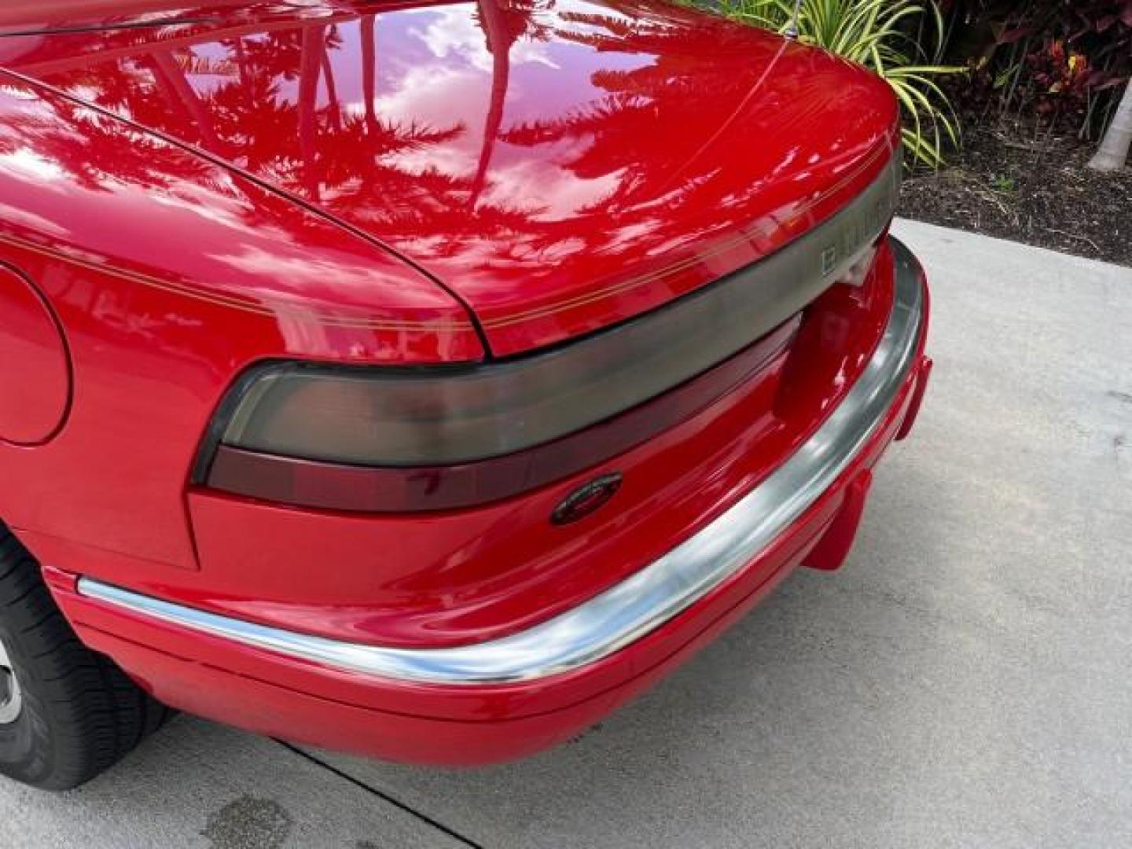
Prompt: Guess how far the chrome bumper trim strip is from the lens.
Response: 2.38 m.

